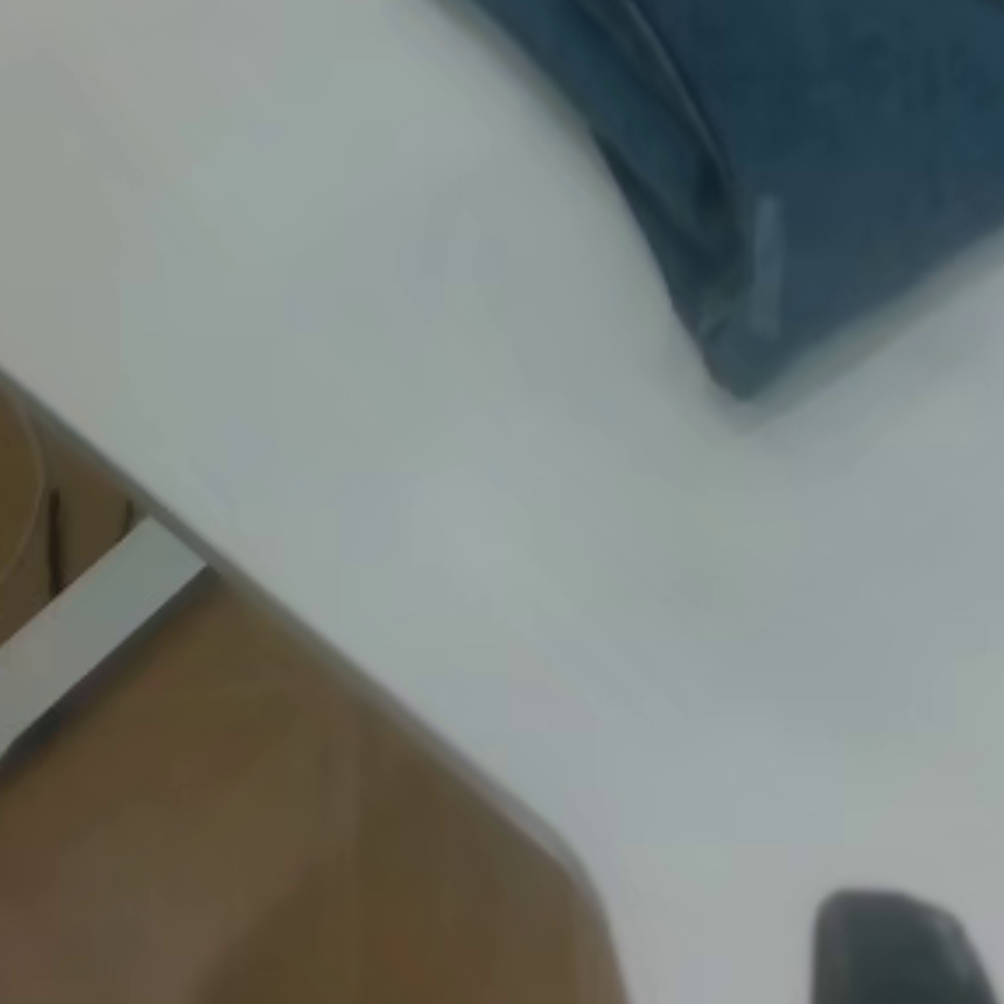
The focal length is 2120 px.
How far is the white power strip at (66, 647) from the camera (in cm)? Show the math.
Physical span ~ 7.3 cm
Edge pixels: (35, 613), (101, 685)
Span in the image = sqrt((101 - 35)**2 + (685 - 613)**2) = 98 px
Distance from the camera = focal length * physical span / span in the image = 2120 * 7.3 / 98 = 157.9 cm
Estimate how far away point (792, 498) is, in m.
0.49
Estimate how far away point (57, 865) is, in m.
1.50
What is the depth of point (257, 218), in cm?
55.4
